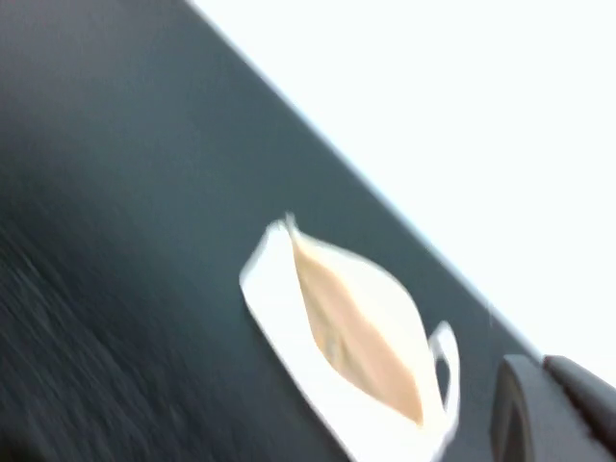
### Distance of the spot at x=142, y=99 from the lens, in millimetres? Leave out the unit.
604

### Distance of the spot at x=138, y=224 from the lens, in millimetres? Leave out the unit.
546

### Distance of the spot at x=340, y=22 from the lens, in millimetres? Leave out the unit.
693

### Distance of the spot at x=296, y=51 from the lens, in millimetres? Leave out the unit.
683

### Distance of the spot at x=164, y=212 from the lens, in millimetres? Leave out the unit.
557

